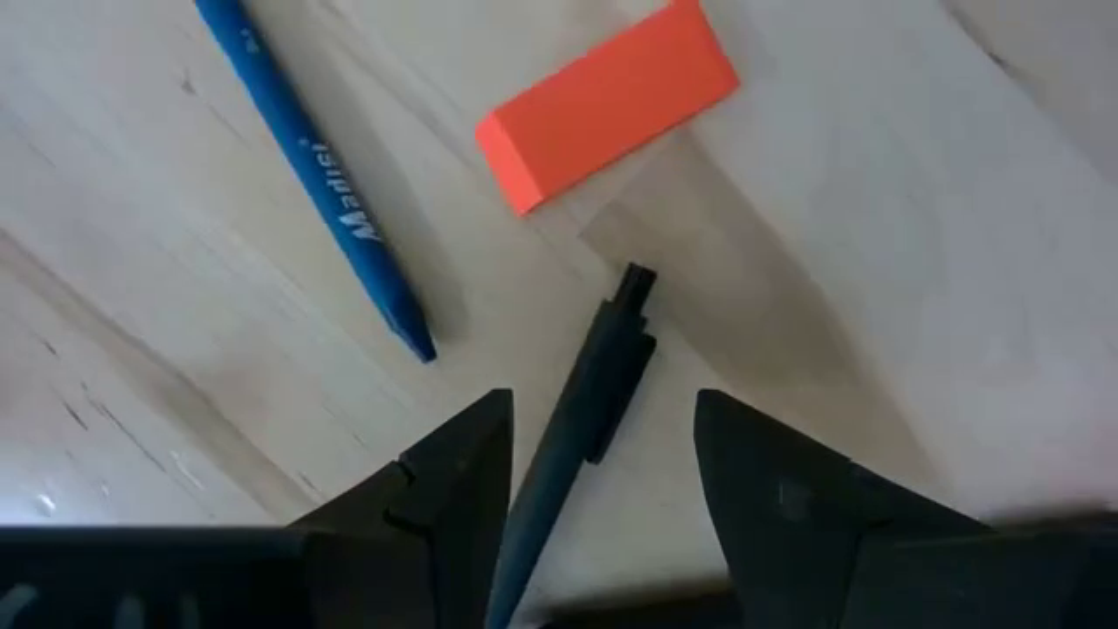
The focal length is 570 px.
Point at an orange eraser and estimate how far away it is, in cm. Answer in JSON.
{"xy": [657, 72], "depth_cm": 11.0}
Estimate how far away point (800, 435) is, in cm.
8.5
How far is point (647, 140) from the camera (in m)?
0.112
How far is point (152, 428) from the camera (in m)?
0.129
